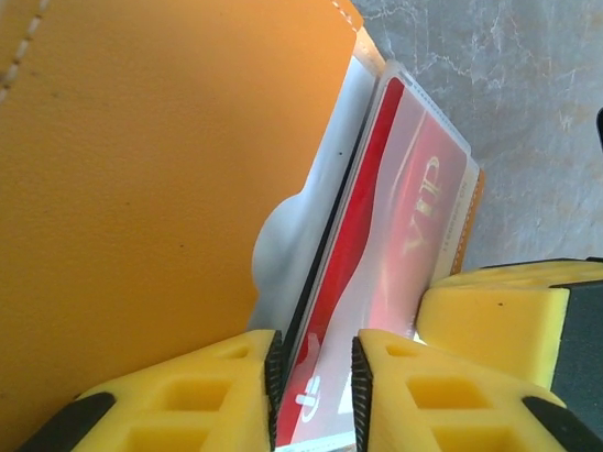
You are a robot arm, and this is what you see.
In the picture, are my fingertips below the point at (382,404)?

Nope.

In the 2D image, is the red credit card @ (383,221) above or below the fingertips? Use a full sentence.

In the 2D image, the red credit card @ (383,221) is above the fingertips.

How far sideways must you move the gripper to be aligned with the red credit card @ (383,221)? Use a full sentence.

The horizontal offset in the image from the tool tip to the red credit card @ (383,221) is 1.6 cm to the right.

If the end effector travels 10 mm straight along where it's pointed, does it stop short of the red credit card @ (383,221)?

Yep

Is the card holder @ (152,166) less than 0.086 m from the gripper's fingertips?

Yep

